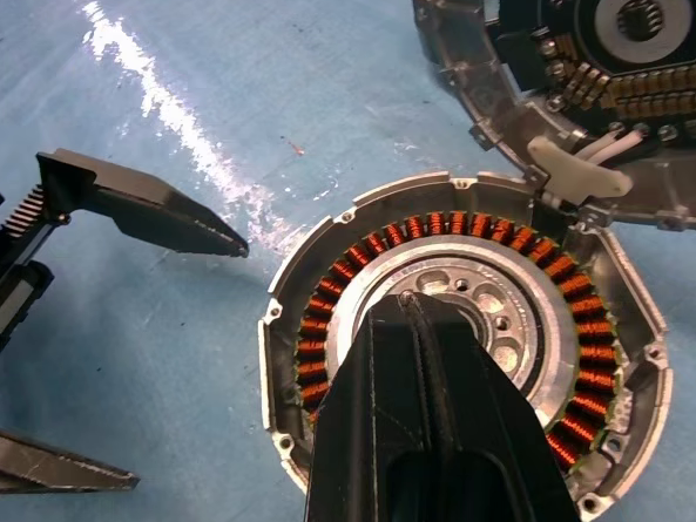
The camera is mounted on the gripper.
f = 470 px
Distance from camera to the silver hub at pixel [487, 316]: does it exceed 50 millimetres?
yes
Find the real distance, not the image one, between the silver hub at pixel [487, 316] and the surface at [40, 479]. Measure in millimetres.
116 millimetres
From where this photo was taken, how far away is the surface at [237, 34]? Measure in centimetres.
26.6 centimetres
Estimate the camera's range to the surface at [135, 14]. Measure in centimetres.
31.4 centimetres
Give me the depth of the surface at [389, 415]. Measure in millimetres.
61 millimetres
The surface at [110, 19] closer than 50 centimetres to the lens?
yes
